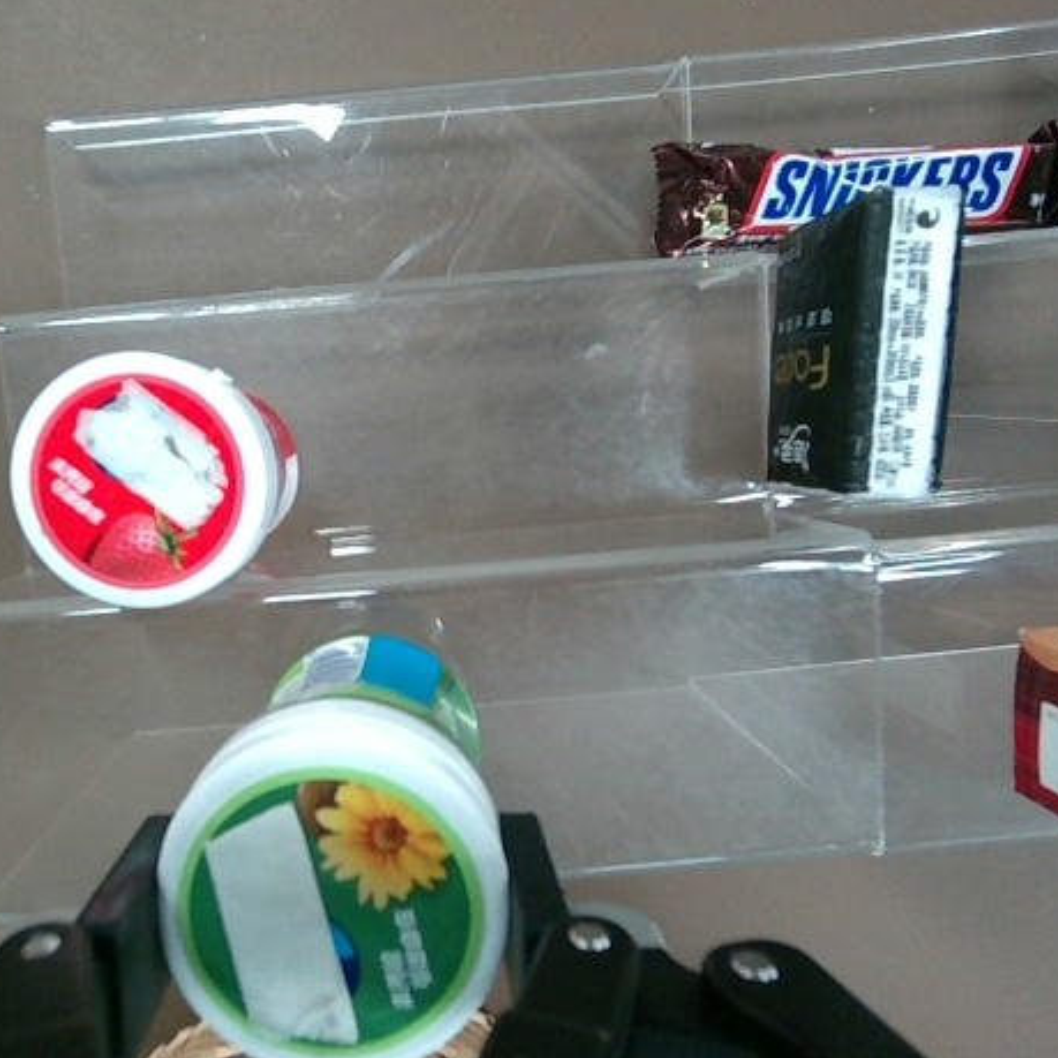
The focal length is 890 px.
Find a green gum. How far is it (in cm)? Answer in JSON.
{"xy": [337, 909], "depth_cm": 12.8}
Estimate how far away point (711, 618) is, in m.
0.217
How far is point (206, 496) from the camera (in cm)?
18.6
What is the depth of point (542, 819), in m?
0.224
